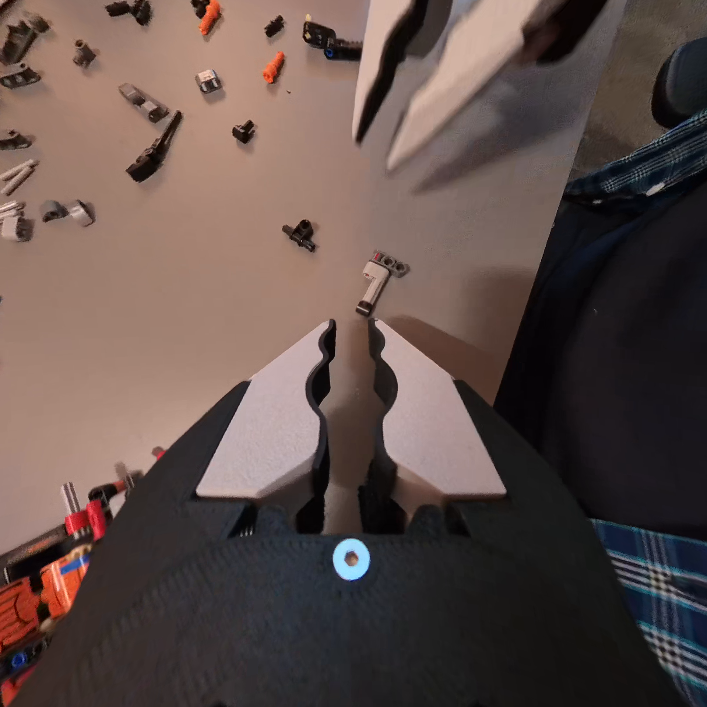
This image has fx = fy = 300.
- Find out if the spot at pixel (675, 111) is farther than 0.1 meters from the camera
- Yes
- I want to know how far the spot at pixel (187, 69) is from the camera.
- Approximately 0.212 meters.
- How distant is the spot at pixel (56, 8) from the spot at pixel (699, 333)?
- roughly 0.445 meters
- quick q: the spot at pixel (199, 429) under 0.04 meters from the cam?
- No
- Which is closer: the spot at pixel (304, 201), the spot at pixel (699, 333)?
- It looks like the spot at pixel (699, 333) is nearer.
